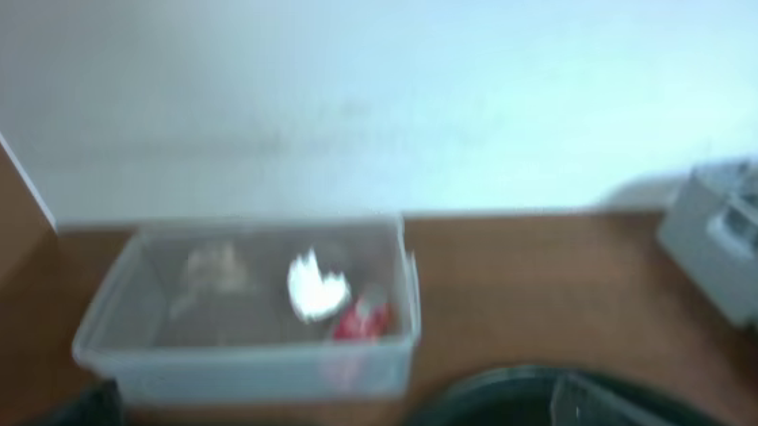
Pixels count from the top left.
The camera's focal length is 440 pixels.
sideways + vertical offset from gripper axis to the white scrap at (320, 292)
Left 2.4cm, down 20.4cm.
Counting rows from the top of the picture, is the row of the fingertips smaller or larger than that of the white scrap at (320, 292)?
Larger.
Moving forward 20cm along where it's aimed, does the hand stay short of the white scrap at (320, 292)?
Yes.
